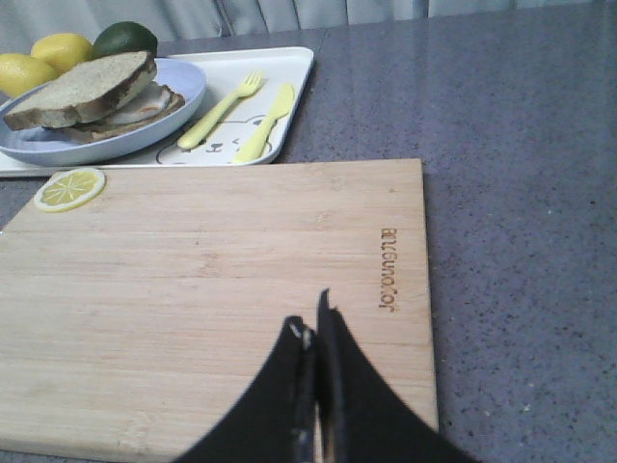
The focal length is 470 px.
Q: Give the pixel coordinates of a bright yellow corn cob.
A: This image doesn't seem to have a bright yellow corn cob in it.
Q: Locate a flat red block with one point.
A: I'd need a view that shows the flat red block, and this one doesn't.
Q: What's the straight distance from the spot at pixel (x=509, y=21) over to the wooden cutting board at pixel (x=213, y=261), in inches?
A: ~20 inches.
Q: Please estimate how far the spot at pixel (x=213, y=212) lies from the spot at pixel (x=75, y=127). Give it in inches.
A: ~8 inches.
